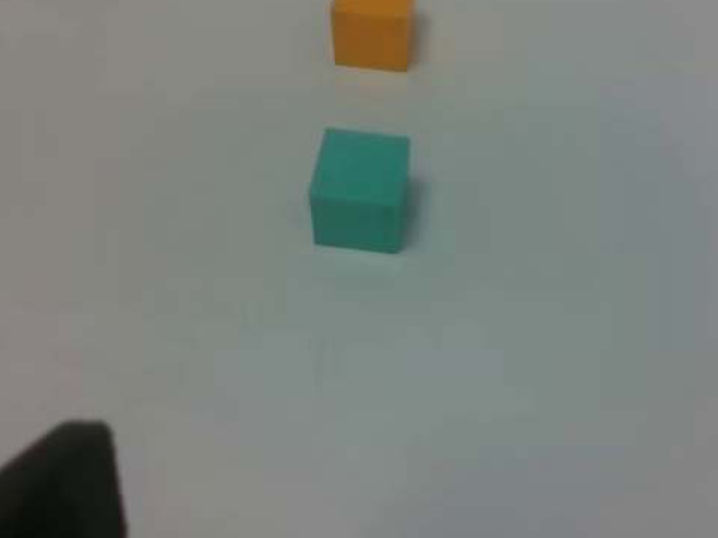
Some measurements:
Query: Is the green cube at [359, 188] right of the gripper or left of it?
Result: Left.
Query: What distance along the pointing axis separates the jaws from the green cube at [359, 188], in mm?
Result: 281 mm.
